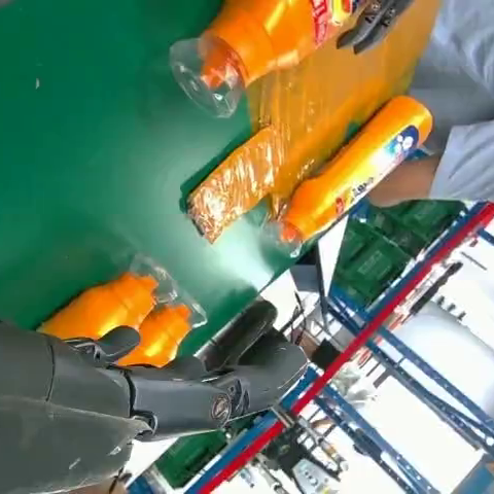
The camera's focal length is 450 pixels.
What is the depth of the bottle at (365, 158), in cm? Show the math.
Actual size ≈ 26.4 cm
Edge pixels: (280, 239), (422, 106)
Size in the image = √((422 - 280)² + (239 - 106)²) = 195 px
Distance = focal length · actual size / size in the image = 450 · 26.4 / 195 = 60.9 cm
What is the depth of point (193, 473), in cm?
222.4
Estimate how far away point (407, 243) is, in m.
2.621
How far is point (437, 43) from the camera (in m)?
0.625
